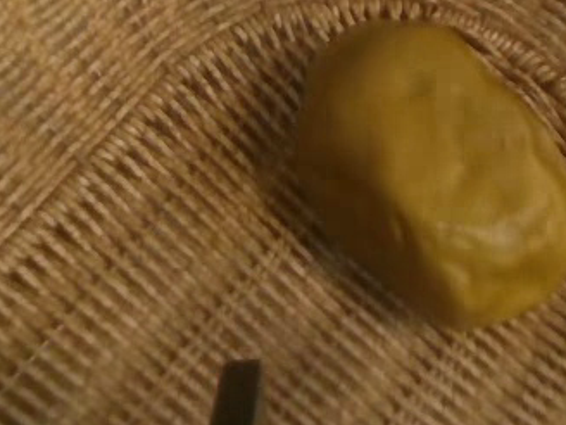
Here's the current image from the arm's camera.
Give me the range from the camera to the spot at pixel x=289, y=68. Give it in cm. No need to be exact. 34 centimeters
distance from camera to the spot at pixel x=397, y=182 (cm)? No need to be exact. 29 centimeters
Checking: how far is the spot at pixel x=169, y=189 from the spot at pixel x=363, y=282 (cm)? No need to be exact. 7 centimeters
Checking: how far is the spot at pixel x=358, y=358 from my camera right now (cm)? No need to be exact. 31 centimeters
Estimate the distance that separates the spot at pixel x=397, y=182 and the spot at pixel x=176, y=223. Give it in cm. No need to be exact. 7 centimeters
